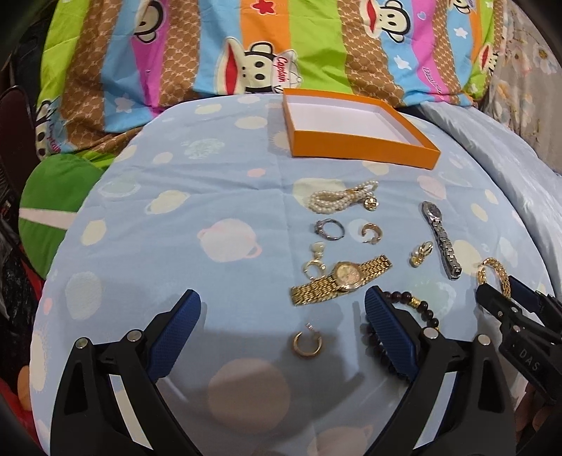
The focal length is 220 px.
What's the range from the camera to the surface at (x=407, y=85) (cm)?
42.6
How much distance separates the camera from the surface at (x=431, y=81) (cm)?
45.6
what is distance of the surface at (x=415, y=174) to the camera
Answer in cm.
23.0
Distance from the surface at (x=175, y=321) to the surface at (x=328, y=115) (cm)?
36.1
how far away is the surface at (x=147, y=350) from the surface at (x=407, y=85)
Answer in cm.
70.1
